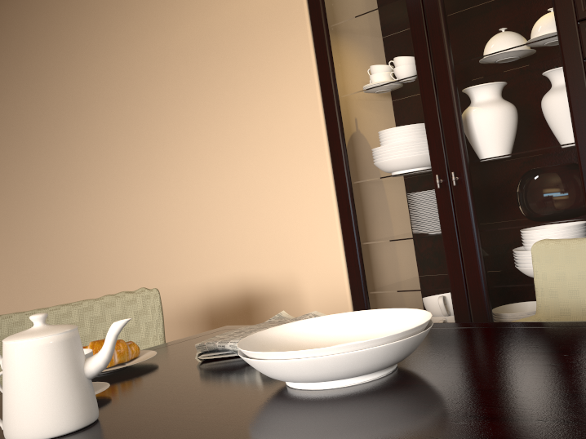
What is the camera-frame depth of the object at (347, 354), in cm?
104.1
